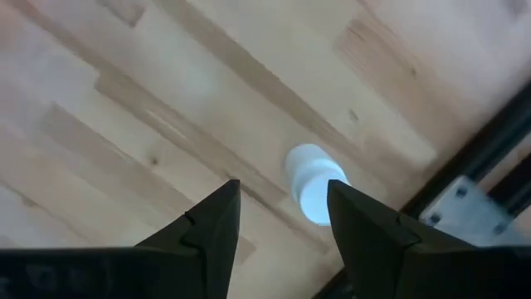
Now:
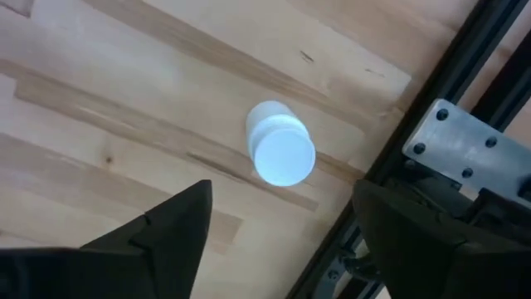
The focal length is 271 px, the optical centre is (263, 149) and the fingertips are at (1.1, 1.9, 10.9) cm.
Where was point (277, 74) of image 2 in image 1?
[323, 122]
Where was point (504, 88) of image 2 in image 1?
[519, 182]
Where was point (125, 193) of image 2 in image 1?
[159, 196]
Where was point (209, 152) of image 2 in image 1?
[245, 176]
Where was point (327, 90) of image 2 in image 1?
[362, 146]
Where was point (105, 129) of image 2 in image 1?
[161, 133]
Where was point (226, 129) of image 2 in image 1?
[267, 159]
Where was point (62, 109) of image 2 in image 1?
[130, 107]
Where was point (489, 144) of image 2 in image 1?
[498, 230]
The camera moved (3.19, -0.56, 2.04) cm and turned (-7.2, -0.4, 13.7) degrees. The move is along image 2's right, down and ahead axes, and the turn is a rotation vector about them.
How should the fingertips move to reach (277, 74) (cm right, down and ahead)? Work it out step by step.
Same point in image 1: (323, 122)
Lens distortion: small
Corrected for the turn = (323, 122) rotated by (7.2, 0.4, -13.7) degrees = (314, 73)
Shift in x = 314 − 277 = 37 px
Pixels from centre = 314 − 263 = 51 px
Depth = (focal length × move right − pixels from centre × move ahead) / shift = (271 × 3.19 − 51 × 2.04) / 37 = (864.49 − 104.04) / 37 = 760.45 / 37 = 20.6 cm
Right of the camera = (x − centre x) × depth / focal length = (277 − 263) × 20.6 / 271 = 1.1 cm
Down from the camera = (y − centre y) × depth / focal length = (74 − 149) × 20.6 / 271 = -5.7 cm
Offset = (right, down, depth) − fingertips = (1.1, -5.7, 20.6) − (1.1, 1.9, 10.9) = (0.0, -7.6, 9.7) cm
Would closing now pinch that exact spot? no
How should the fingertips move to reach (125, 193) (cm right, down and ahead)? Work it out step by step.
Same point in image 1: (159, 196)
Lens distortion: small
Corrected for the turn = (159, 196) rotated by (7.2, 0.4, -13.7) degrees = (173, 184)
Shift in x = 173 − 125 = 48 px
Pixels from centre = 173 − 263 = -90 px
Depth = (focal length × move right − pixels from centre × move ahead) / shift = (271 × 3.19 − (-90) × 2.04) / 48 = (864.49 − (-183.6)) / 48 = 1048.09 / 48 = 21.8 cm
Right of the camera ≈ -11.2 cm
Down from the camera ≈ 3.6 cm
Offset = (right, down, depth) − fingertips = (-11.2, 3.6, 21.8) − (1.1, 1.9, 10.9) = (-12.3, 1.7, 10.9) cm
Would closing now pinch that exact spot? no
